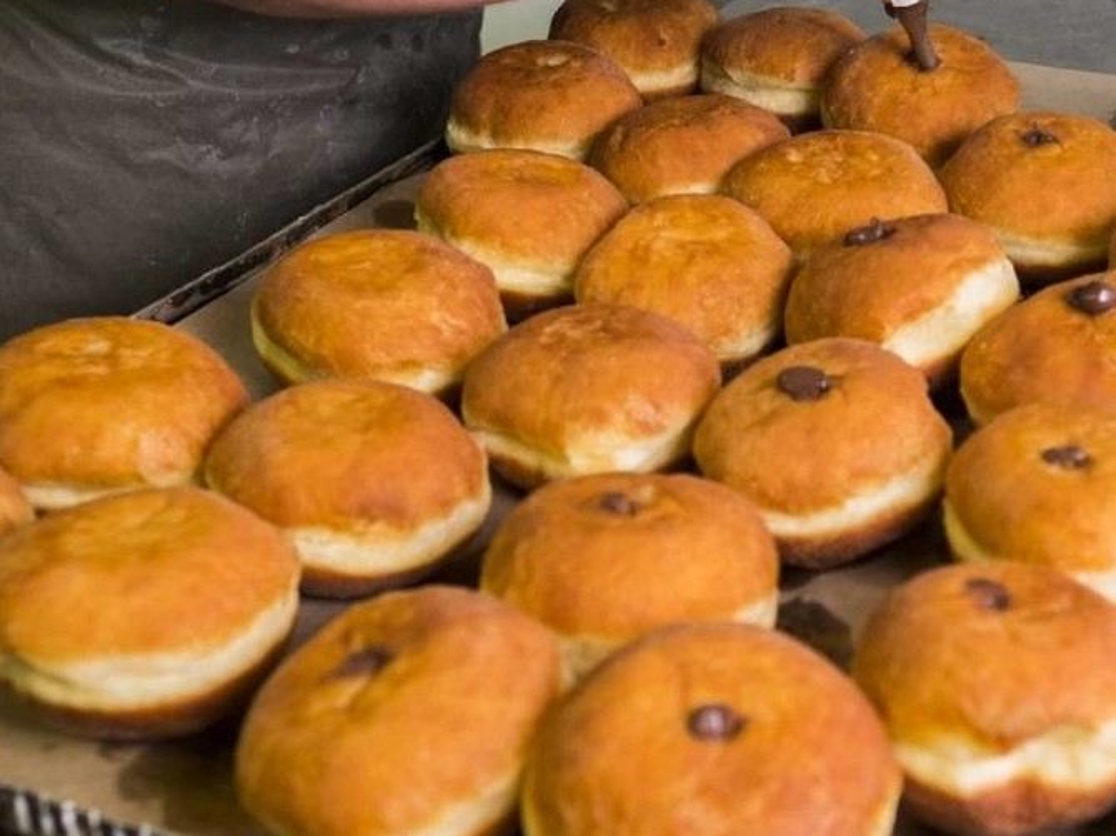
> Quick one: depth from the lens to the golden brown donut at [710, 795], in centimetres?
approx. 68.1 centimetres
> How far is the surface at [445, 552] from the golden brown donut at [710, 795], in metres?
approx. 0.187 metres
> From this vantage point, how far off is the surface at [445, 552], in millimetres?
approx. 847 millimetres
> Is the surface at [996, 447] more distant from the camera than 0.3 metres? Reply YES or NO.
YES
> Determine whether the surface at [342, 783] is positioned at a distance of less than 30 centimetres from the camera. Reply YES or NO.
NO
